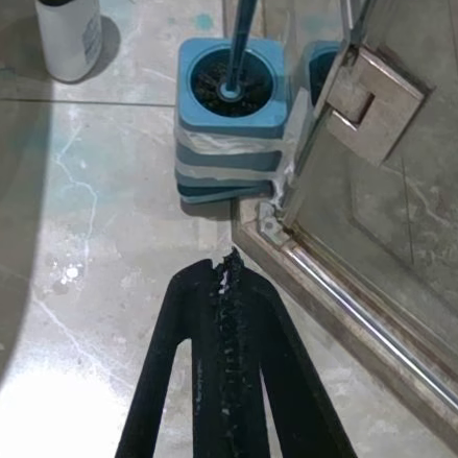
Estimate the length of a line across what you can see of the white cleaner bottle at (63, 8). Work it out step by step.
Physical size ≈ 7.0 cm
Edge pixels: (36, 12), (98, 5)
Size in the image = sqrt((98 - 36)^2 + (12 - 5)^2) = 62 px
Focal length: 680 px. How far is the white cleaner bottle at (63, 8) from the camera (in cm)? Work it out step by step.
Depth = focal length * physical size / size in the image = 680 * 7.0 / 62 = 76.8 cm
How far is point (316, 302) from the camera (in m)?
0.69
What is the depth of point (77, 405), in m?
0.68
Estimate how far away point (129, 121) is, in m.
0.79
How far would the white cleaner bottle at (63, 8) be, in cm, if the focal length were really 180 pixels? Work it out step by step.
Depth = focal length * physical size / size in the image = 180 * 7.0 / 62 = 20.3 cm
